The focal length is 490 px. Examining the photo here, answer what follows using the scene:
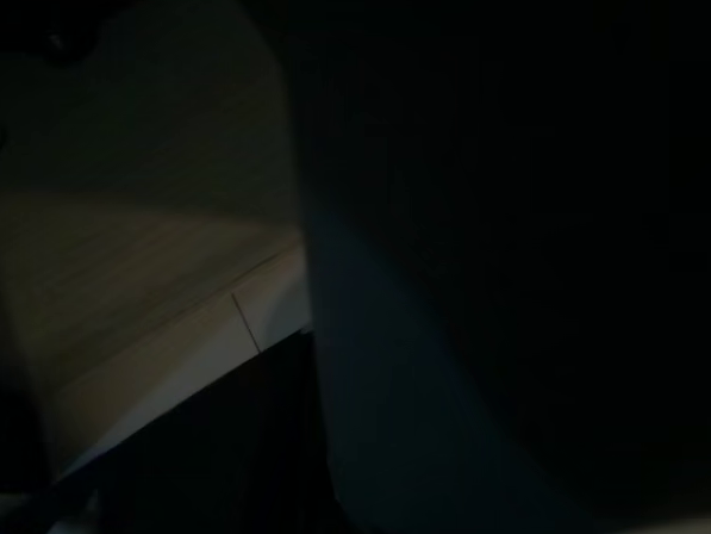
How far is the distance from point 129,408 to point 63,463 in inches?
5.29

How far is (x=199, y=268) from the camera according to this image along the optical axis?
879 mm

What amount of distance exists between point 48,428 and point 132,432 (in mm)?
160

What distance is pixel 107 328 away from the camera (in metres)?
0.866

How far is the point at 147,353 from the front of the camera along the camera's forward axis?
2.724ft

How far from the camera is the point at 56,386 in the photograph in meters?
0.841

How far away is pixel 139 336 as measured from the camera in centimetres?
84.6

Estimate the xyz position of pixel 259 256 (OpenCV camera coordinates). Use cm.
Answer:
(-16.9, -1.8, 85.1)

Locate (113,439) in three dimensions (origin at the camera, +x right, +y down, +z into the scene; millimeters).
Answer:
(-393, 280, 784)

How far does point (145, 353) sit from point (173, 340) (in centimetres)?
5.3

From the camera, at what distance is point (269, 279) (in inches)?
32.53

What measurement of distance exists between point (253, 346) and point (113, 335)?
0.271 meters

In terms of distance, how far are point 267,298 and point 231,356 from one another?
0.366 ft

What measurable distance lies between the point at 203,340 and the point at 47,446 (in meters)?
0.310

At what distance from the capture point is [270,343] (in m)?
0.778

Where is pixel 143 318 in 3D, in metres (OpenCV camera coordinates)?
(-0.377, 0.092, 0.860)

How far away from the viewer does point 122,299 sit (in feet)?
2.908

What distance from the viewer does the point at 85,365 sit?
0.845 metres
